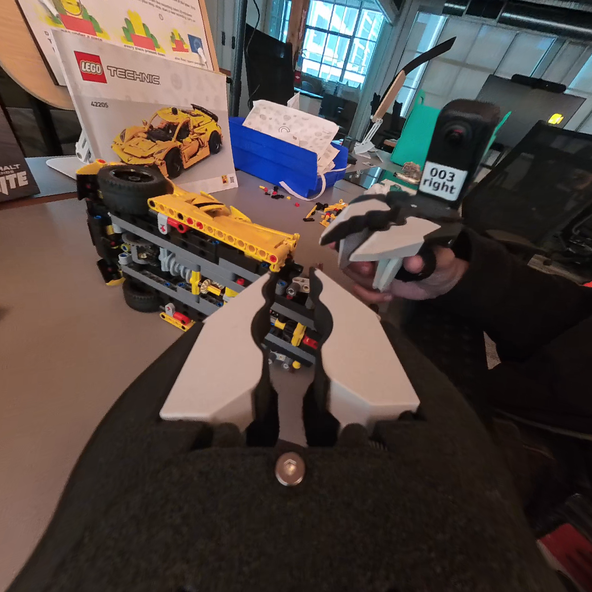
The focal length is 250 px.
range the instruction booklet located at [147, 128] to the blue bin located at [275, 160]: 29.1 cm.
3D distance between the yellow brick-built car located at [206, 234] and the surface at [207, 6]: 563.7 cm.
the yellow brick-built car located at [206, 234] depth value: 17.1 cm.
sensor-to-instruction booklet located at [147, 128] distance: 36.3 cm.
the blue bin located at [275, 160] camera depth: 58.8 cm.
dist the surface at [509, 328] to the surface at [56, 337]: 48.7 cm.
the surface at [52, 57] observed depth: 29.2 cm.
